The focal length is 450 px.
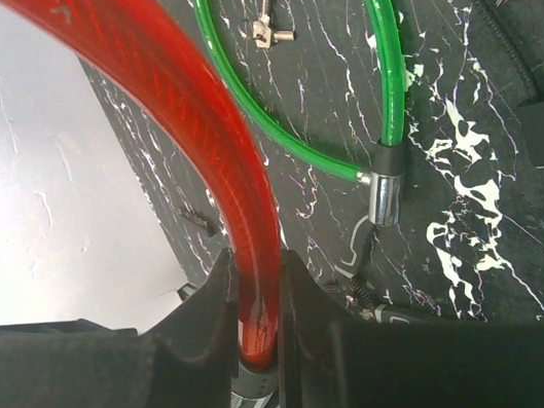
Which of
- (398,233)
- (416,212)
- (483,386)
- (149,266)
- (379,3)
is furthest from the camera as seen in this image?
(149,266)

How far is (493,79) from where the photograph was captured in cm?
22.5

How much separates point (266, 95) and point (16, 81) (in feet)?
1.695

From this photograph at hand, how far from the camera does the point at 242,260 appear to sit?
109mm

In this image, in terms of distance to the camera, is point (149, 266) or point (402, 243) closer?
point (402, 243)

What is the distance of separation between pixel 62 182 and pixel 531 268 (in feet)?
2.311

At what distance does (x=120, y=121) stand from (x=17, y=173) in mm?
191

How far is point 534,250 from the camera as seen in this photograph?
0.256 meters

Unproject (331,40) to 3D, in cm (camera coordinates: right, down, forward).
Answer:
(3.9, -10.7, 29.1)

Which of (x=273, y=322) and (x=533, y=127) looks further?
(x=533, y=127)

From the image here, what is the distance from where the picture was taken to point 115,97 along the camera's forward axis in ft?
2.115

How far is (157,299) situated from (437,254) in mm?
671

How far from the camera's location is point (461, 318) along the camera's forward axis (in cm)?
33.0

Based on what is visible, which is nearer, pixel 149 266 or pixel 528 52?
pixel 528 52

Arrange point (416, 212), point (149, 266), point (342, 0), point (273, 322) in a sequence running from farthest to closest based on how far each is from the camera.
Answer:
point (149, 266)
point (416, 212)
point (342, 0)
point (273, 322)

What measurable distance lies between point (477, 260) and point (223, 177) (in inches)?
9.89

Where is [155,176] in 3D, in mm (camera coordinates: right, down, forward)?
(-177, -42, 679)

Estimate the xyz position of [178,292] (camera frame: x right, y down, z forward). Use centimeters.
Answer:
(-18.9, 17.8, 89.9)

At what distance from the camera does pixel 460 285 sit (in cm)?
31.4

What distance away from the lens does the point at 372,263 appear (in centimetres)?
37.8

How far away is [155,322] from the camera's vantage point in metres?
0.877

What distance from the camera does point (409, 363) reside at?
33 mm

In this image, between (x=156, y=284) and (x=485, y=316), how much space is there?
2.219ft
